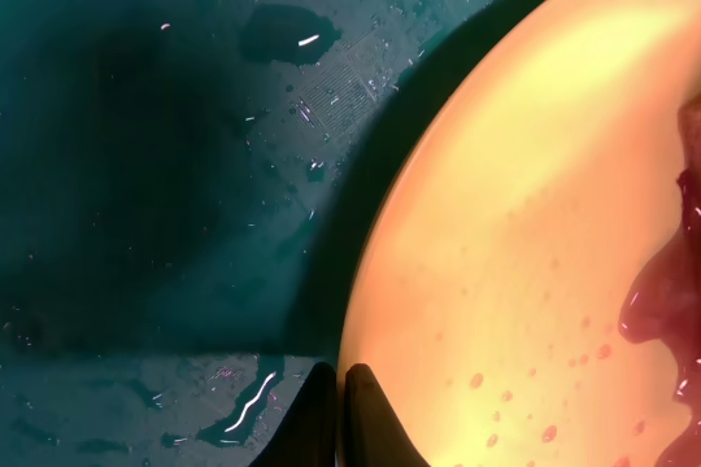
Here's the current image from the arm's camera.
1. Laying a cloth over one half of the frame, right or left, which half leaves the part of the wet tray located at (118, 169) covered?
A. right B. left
B.
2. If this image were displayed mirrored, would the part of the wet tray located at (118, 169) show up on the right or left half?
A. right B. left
A.
